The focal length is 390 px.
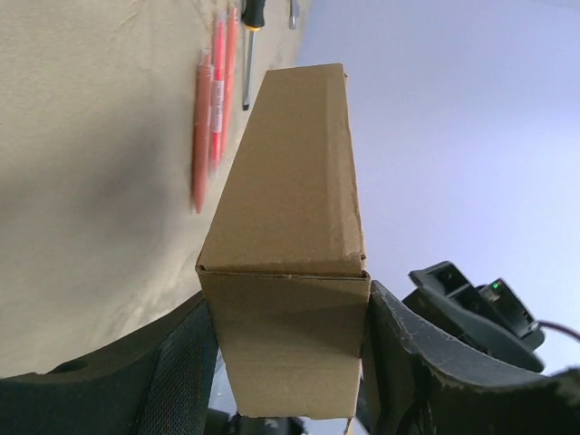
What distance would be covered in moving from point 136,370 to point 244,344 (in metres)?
0.07

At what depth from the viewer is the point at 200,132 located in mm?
331

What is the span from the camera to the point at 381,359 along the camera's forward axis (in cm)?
11.4

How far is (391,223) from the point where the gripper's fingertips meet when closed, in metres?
0.60

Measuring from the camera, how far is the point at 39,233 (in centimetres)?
18.6

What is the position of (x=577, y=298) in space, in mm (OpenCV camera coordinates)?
(537, 151, 683)

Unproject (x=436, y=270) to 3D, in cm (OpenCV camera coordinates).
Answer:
(11.0, 4.0, 28.5)

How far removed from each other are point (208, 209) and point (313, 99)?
0.26 m

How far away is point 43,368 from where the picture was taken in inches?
8.48

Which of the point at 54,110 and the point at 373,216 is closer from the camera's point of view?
the point at 54,110

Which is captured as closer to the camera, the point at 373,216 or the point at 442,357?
the point at 442,357

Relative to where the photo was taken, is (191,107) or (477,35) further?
(477,35)

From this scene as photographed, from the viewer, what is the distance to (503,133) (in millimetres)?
702

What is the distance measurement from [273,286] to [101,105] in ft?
0.49

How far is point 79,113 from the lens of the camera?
0.19m

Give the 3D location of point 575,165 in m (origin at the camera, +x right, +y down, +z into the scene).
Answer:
(0.531, -0.097, 0.684)

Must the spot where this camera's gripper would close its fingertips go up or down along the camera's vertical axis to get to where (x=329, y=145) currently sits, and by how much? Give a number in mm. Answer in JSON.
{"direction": "up", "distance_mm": 55}

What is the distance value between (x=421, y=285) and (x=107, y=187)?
0.20 m

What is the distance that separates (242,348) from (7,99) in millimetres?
127

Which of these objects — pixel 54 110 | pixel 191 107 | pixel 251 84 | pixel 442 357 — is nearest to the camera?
pixel 442 357

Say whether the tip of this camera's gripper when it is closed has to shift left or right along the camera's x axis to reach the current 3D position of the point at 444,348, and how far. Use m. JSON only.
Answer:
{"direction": "right", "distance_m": 0.032}

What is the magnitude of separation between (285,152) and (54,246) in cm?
12.8

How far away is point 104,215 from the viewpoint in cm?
23.5

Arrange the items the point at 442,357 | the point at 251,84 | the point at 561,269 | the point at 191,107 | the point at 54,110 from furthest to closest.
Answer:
the point at 561,269, the point at 251,84, the point at 191,107, the point at 54,110, the point at 442,357

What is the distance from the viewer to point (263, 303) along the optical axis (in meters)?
0.12

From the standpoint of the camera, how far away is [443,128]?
28.13 inches

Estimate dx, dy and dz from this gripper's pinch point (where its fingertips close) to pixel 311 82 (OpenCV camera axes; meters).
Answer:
(0.009, -0.098, 0.061)
